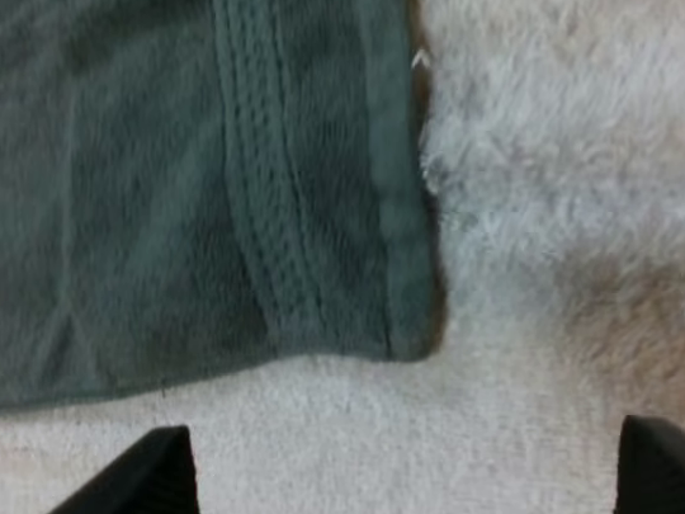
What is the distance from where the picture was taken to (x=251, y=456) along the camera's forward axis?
0.274 metres

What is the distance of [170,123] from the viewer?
282mm

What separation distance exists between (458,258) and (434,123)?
0.132 ft

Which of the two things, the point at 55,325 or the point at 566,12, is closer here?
the point at 566,12

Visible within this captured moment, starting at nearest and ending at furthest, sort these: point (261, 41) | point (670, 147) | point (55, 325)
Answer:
1. point (670, 147)
2. point (261, 41)
3. point (55, 325)

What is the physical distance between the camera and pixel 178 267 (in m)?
0.287

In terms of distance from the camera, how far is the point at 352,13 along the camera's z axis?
0.791 ft

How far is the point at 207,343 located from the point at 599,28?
16.7 cm

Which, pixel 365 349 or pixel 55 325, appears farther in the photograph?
pixel 55 325

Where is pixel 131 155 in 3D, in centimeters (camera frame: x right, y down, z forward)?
(-7.9, -3.8, 29.5)

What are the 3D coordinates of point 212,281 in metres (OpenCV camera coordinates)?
(-0.046, 0.009, 0.278)

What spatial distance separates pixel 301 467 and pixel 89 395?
0.348 ft

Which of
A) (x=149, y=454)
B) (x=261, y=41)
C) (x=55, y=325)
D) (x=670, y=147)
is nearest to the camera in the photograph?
(x=149, y=454)

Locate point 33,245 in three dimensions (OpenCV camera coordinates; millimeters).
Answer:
(-131, -5, 334)

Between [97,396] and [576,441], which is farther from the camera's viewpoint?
[97,396]

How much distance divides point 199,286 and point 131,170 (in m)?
0.053

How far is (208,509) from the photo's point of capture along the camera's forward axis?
28.7cm

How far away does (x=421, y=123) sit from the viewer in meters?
0.230

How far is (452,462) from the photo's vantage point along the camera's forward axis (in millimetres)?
230

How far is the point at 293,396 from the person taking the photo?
0.262 meters

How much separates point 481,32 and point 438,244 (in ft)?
0.200

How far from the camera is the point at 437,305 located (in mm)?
230

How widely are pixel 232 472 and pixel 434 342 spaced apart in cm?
9.9
